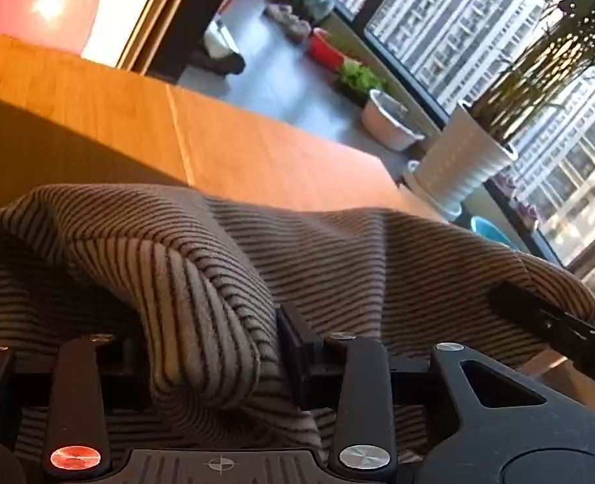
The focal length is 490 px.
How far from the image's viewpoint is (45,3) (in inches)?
14.33

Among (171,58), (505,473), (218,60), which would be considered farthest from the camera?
(218,60)

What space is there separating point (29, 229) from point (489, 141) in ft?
6.125

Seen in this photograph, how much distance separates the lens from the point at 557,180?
1955 mm

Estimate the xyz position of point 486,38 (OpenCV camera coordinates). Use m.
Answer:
(1.018, -1.015, 2.268)

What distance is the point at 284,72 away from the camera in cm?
223.1

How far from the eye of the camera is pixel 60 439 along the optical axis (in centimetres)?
6.3

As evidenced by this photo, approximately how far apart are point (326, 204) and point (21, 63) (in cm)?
27.1

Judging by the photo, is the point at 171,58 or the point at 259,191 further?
the point at 171,58

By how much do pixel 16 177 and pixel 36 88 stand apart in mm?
93

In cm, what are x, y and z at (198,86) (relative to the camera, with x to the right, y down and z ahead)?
(-33.7, -53.8, 161.8)

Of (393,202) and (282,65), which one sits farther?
(282,65)

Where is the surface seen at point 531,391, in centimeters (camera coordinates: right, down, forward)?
(4.6, 2.9, 8.5)

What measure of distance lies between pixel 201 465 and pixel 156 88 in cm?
37.3

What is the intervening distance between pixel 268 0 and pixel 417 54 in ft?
3.598

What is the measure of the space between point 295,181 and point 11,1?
0.298m

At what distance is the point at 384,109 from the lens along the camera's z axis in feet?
7.728

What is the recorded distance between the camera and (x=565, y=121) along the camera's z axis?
6.241ft

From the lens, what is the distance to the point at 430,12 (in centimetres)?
253.4

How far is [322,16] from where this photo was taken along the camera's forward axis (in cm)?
294.8

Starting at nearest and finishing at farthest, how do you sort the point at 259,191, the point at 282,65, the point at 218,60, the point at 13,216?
the point at 13,216, the point at 259,191, the point at 218,60, the point at 282,65

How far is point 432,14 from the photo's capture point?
2.525 meters

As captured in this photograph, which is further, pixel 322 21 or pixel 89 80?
pixel 322 21
